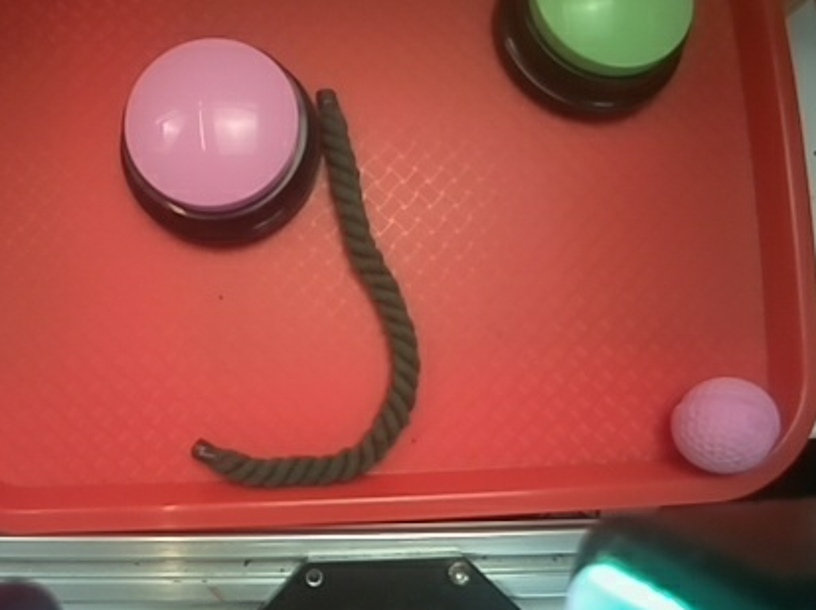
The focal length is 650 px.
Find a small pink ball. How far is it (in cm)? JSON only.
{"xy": [726, 425], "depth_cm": 25.9}
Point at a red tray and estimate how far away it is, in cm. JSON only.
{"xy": [28, 360], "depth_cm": 29.2}
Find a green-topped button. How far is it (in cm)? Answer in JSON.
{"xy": [603, 10], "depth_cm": 26.1}
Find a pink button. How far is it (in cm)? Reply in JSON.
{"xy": [216, 129], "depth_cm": 26.2}
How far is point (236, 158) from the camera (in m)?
0.26
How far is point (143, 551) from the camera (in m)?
0.29
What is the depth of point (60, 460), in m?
0.29
